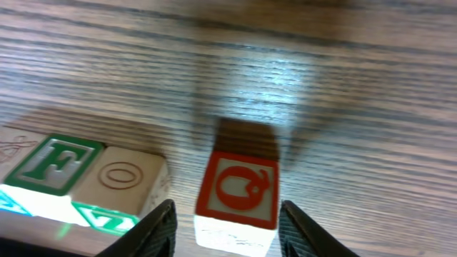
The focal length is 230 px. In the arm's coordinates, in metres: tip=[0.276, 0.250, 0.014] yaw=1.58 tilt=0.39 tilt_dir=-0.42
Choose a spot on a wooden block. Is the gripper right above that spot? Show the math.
Wooden block: pixel (235, 220)
Spot straight below the gripper: (225, 212)
Error right in the picture ≈ 0.005 m
Error up in the picture ≈ 0.012 m (measured in the arm's xy plane; from this camera angle, the point appears below the landing spot)
Picture right, in the arm's axes = (cos(yaw), sin(yaw)) = (cos(1.58), sin(1.58)) = (-0.009, 1.000)
Picture up, in the arm's axes = (-sin(yaw), cos(yaw)) = (-1.000, -0.009)
Move = error right × picture right + error up × picture up = 0.005 × (-0.009, 1.000) + 0.012 × (-1.000, -0.009) = (-0.012, 0.005) m
Goal = tip + move = (0.276, 0.250) + (-0.012, 0.005) = (0.264, 0.255) m
Distance to move = √((-0.012)² + 0.005²) = 0.013 m
Lined up (within 0.02 m)? 0.013 < 0.02, so yes
